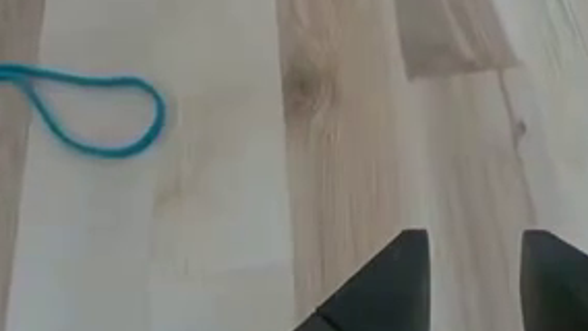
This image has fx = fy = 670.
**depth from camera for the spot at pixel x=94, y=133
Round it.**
~24 centimeters

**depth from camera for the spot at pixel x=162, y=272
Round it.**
~22 centimeters

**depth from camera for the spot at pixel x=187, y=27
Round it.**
~26 centimeters

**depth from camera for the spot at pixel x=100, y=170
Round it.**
~24 centimeters

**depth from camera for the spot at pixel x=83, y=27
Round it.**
~26 centimeters

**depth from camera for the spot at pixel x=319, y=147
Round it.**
~23 centimeters

